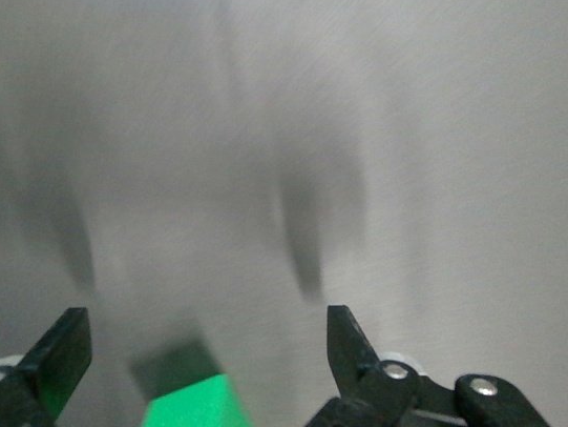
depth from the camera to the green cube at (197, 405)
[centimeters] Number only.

16.8

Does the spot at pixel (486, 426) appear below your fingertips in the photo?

yes

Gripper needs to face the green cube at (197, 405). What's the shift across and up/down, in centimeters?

left by 0.5 / down by 3.2

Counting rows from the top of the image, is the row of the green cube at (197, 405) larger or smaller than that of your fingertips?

larger

